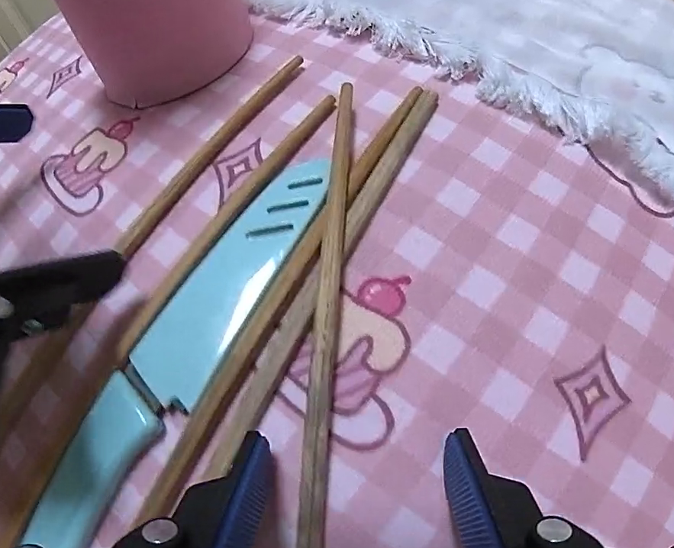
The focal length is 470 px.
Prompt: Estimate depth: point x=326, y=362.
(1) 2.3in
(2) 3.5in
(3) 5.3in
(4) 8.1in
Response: 3

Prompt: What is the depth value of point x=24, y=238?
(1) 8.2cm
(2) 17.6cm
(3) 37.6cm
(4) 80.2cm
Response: 2

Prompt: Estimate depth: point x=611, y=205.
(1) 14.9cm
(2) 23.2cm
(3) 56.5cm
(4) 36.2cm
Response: 1

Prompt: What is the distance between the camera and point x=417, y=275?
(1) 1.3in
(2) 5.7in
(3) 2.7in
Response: 2

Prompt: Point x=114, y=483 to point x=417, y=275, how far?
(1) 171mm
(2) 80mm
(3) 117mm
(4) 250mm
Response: 3

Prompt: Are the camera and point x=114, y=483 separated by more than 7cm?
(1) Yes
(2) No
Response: 1

